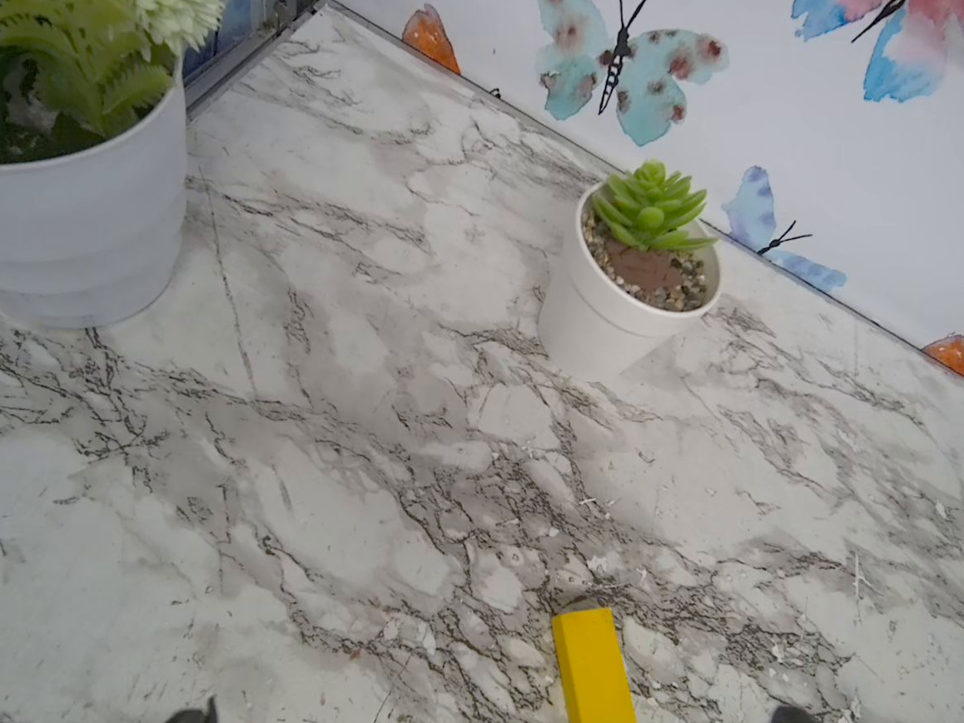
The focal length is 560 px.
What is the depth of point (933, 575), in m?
0.388
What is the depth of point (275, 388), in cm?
30.5
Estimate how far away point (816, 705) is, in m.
0.319
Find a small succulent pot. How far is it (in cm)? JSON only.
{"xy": [601, 328], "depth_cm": 31.7}
